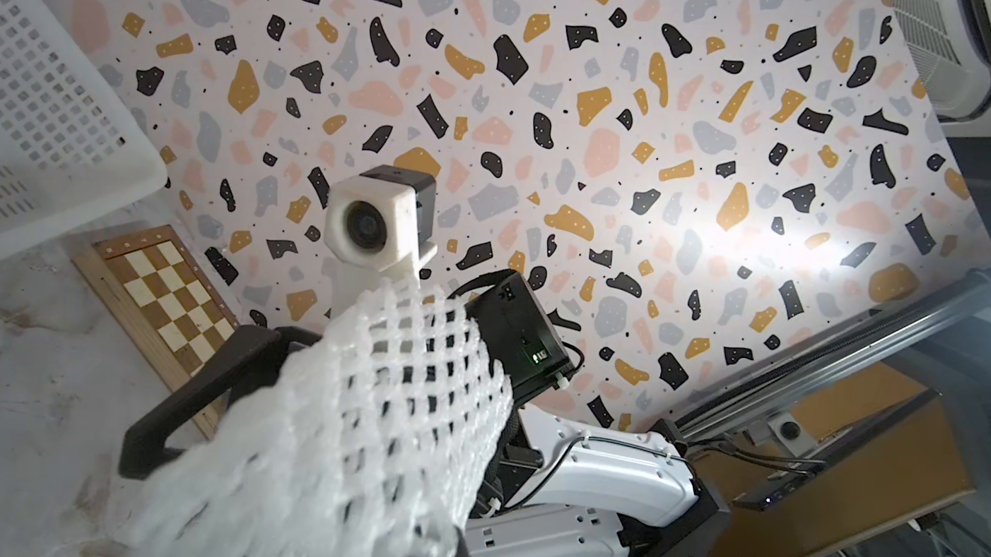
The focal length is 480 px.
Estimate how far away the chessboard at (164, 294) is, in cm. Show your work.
Actual size ≈ 10.7 cm
Edge pixels: (121, 325), (200, 269)
Apparent size = √((200 − 121)² + (325 − 269)²) = 97 px
Distance from the camera = focal length × actual size ÷ apparent size = 480 × 10.7 ÷ 97 = 52.9 cm
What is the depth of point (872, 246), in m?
0.672
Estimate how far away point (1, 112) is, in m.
0.422
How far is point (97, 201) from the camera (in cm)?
37.2
